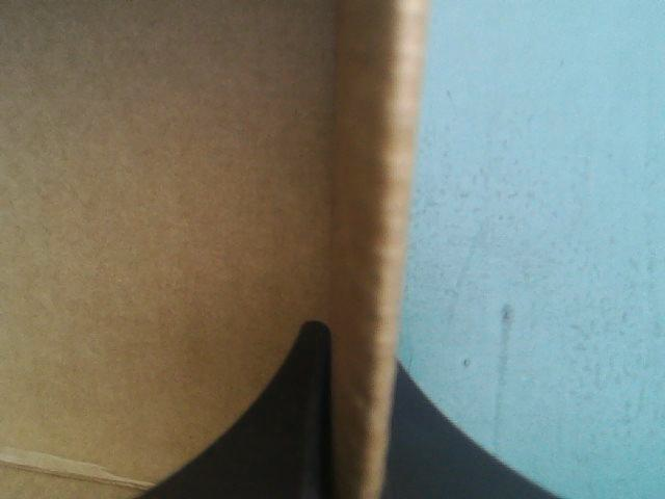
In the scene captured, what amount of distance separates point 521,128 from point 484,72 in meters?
0.04

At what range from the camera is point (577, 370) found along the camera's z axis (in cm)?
29.9

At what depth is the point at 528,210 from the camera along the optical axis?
32.0 centimetres

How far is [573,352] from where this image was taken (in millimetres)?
301

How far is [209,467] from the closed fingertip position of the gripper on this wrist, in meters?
0.06

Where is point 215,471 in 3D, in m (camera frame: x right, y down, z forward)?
(-0.015, 0.031, 0.065)

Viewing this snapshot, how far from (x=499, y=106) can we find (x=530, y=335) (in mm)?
146

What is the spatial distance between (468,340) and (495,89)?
0.534 feet

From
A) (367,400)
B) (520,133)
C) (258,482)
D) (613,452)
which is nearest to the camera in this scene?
(258,482)

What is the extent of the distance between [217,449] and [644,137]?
0.34 metres

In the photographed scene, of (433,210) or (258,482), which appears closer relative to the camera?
(258,482)

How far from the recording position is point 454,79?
0.34 meters

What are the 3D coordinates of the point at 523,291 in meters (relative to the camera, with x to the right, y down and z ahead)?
(0.115, 0.040, 0.309)

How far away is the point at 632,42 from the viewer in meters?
0.34

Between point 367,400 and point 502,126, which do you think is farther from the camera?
point 502,126

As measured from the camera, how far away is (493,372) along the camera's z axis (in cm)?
30.0

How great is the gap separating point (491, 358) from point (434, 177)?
0.12 m

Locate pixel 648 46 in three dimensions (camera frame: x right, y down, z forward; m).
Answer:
(0.209, -0.118, 0.341)

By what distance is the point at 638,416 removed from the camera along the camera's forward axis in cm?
29.2

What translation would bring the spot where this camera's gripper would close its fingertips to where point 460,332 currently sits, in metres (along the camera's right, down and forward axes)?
(0.075, 0.031, 0.183)

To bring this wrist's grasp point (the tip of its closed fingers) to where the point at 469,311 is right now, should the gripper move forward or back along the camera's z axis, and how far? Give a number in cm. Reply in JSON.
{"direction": "forward", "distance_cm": 18.6}

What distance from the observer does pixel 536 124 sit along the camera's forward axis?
332 mm

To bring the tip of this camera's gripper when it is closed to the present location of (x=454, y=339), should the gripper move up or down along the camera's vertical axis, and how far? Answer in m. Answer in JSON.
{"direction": "down", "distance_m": 0.035}

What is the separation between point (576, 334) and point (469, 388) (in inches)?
2.78

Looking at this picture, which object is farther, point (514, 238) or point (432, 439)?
point (514, 238)

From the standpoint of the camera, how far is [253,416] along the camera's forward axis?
0.265ft

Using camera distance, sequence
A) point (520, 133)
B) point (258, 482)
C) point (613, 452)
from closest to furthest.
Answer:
point (258, 482)
point (613, 452)
point (520, 133)
